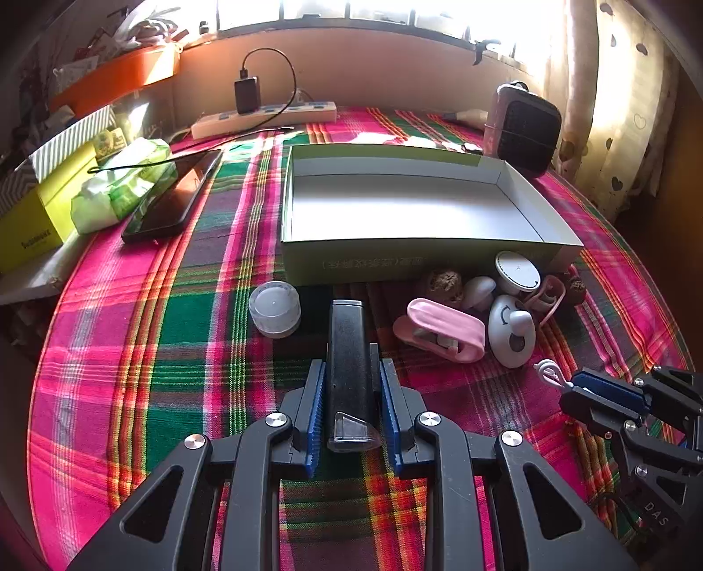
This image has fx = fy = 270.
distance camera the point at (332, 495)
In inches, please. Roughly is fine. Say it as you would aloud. Four inches
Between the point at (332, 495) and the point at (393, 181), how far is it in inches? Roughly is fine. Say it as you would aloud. Ten inches
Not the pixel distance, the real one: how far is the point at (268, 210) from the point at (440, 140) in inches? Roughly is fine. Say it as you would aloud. Thirteen inches
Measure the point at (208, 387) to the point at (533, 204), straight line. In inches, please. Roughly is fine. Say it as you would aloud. Twelve inches
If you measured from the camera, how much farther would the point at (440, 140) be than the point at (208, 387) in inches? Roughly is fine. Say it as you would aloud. Ten inches
